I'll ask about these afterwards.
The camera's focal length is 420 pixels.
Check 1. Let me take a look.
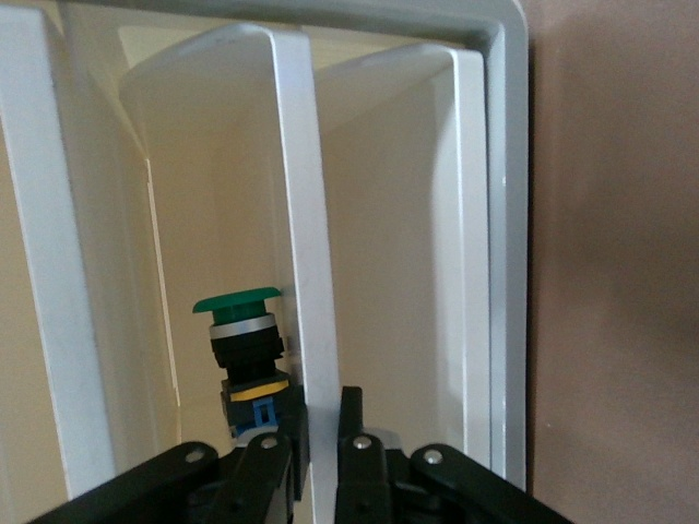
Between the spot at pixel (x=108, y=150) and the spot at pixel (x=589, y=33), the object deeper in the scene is the spot at pixel (x=108, y=150).
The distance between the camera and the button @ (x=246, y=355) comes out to 16.6 cm.
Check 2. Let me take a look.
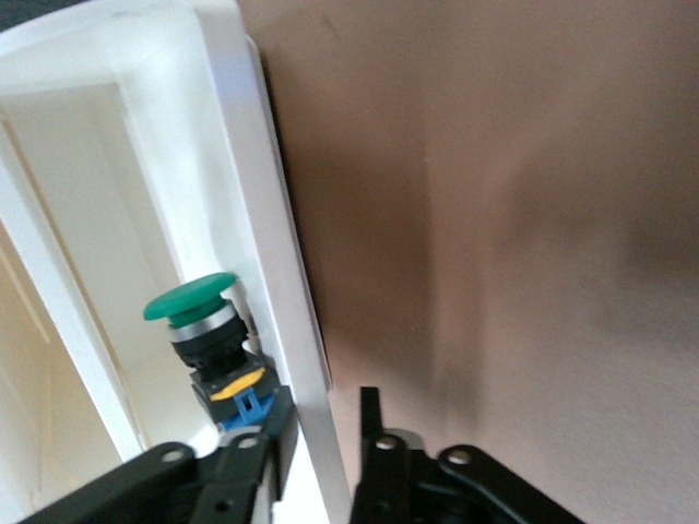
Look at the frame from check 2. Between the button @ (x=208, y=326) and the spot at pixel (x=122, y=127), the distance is 15.5 cm.
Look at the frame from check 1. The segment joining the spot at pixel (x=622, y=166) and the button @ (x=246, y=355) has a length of 14.4 cm.
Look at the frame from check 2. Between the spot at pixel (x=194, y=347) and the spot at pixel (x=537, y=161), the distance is 16.3 cm.
